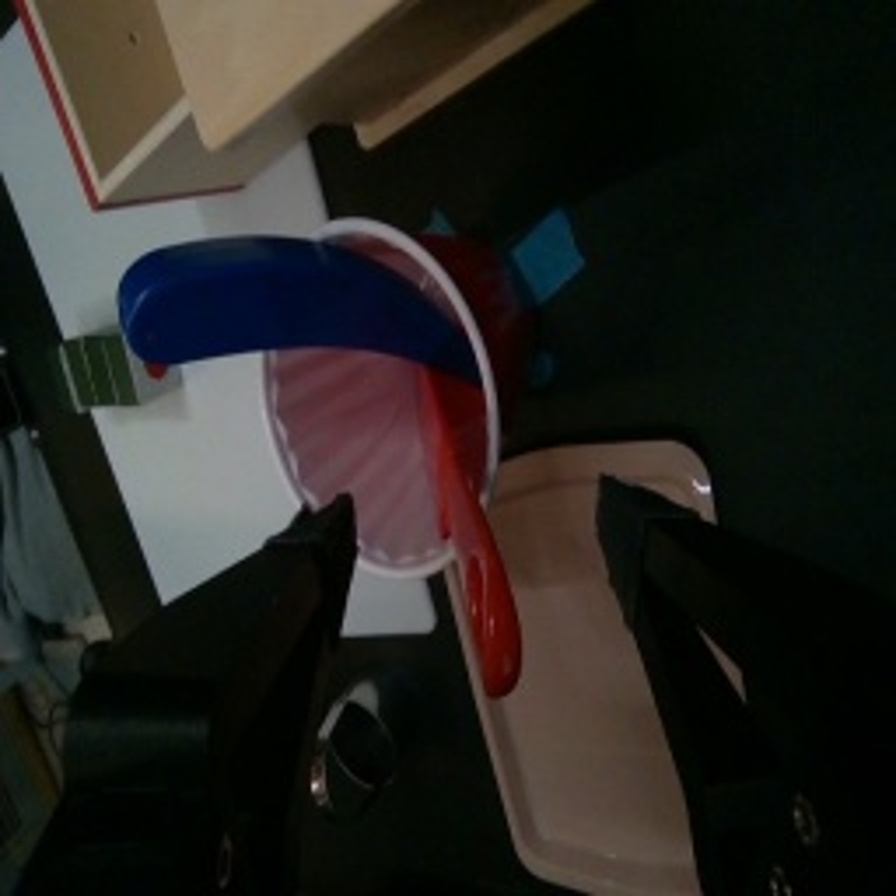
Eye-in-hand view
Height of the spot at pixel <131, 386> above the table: 3.3 centimetres.
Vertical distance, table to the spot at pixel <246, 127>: 9.7 centimetres.
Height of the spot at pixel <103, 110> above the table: 7.1 centimetres.
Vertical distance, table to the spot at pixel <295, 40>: 9.9 centimetres.
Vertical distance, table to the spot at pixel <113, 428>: 0.0 centimetres.
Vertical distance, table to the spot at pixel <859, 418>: 0.0 centimetres.
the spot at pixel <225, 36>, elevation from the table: 9.9 centimetres.
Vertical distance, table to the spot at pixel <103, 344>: 3.2 centimetres.
